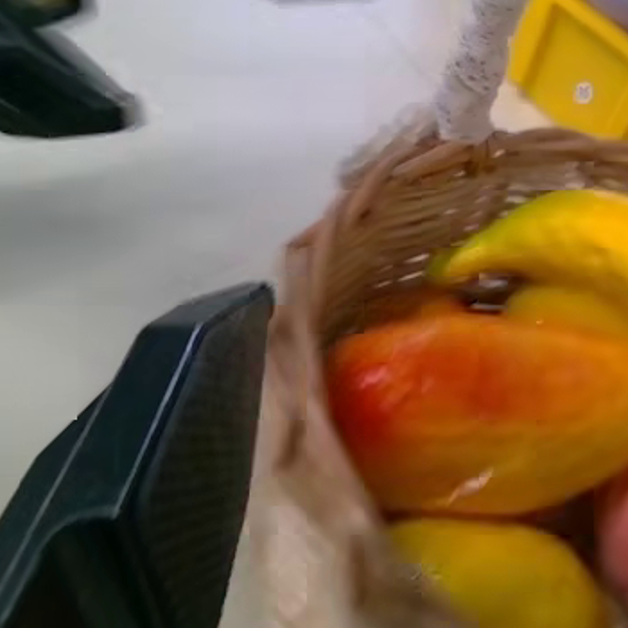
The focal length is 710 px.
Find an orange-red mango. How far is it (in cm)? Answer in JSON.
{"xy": [490, 404], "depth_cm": 18.0}
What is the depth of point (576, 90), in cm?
44.9
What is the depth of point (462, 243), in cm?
25.1
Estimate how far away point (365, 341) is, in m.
0.185
